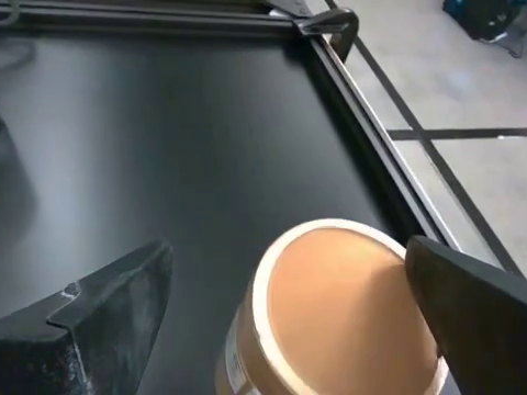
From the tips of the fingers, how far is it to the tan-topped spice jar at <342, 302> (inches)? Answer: 0.7 inches
